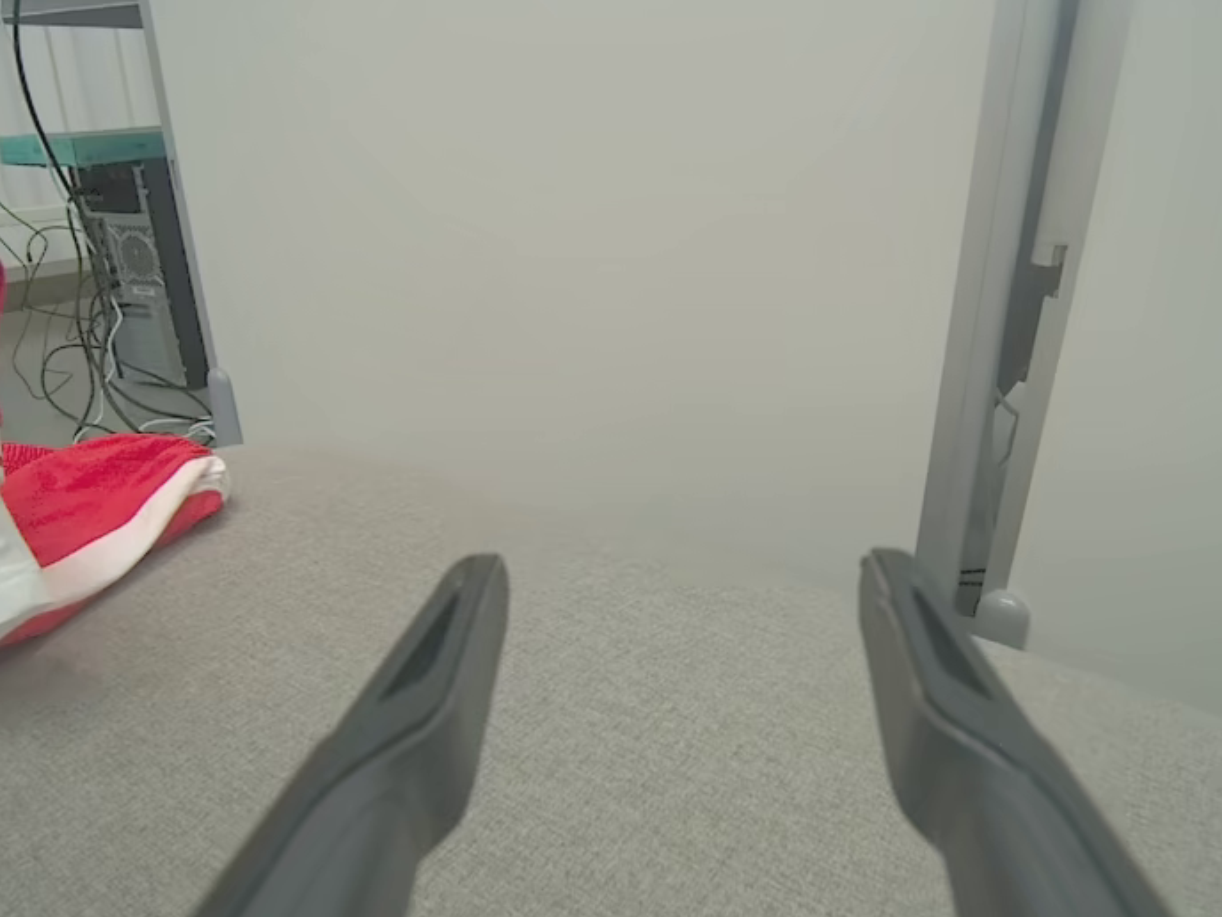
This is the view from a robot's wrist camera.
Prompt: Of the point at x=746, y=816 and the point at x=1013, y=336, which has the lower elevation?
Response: the point at x=746, y=816

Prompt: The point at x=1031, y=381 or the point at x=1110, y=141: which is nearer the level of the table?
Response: the point at x=1031, y=381

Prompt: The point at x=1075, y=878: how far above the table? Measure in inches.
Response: about 5.7 inches

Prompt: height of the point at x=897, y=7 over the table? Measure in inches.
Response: about 11.5 inches

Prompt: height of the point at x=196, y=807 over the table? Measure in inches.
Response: about 0.0 inches

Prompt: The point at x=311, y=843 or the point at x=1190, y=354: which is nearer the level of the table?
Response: the point at x=1190, y=354

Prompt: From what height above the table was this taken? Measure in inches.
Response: about 7.6 inches

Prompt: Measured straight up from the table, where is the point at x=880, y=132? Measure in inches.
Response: about 8.5 inches

